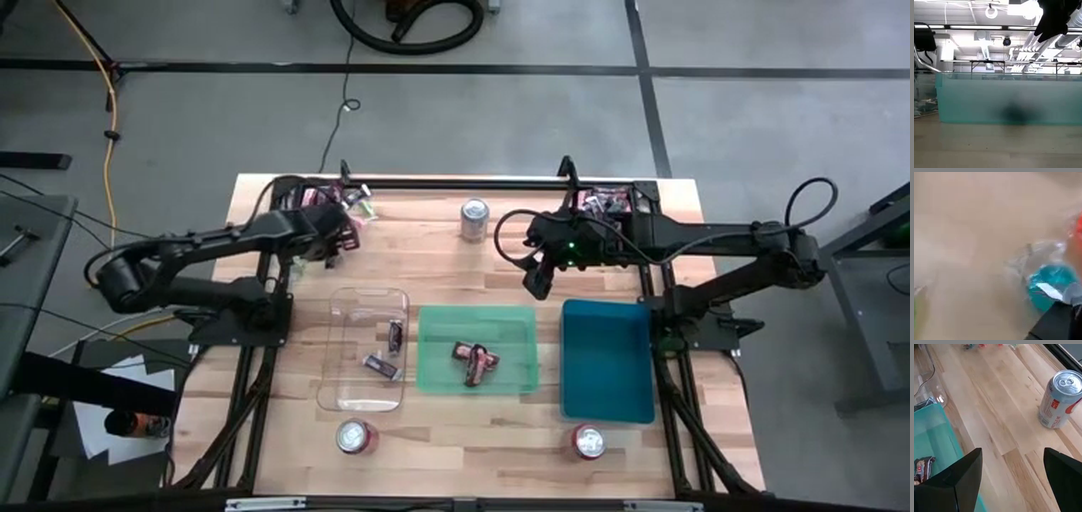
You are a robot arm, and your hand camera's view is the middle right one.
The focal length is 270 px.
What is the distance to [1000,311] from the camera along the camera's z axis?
149mm

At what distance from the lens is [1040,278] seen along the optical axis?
140 mm

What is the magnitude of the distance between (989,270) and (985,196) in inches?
1.56

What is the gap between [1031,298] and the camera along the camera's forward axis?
0.144 meters

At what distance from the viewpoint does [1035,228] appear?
0.150 meters

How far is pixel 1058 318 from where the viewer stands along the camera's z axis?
0.271ft

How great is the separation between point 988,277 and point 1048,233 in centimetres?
4.0

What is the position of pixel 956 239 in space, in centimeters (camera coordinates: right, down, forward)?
(-2.1, -0.8, 15.2)

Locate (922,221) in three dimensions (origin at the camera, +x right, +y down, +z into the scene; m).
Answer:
(-0.038, -0.018, 0.154)

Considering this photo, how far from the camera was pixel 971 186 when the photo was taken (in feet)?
0.503

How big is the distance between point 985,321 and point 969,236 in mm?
46

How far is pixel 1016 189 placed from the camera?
152mm

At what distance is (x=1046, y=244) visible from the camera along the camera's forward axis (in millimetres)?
149

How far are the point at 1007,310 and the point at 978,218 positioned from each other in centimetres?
5.2

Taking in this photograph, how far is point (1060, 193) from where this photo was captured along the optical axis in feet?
0.493

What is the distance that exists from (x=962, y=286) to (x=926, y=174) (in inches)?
2.43

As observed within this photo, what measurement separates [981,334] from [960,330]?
0.012 metres

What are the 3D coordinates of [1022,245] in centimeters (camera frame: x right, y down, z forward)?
(1.4, -0.5, 15.0)
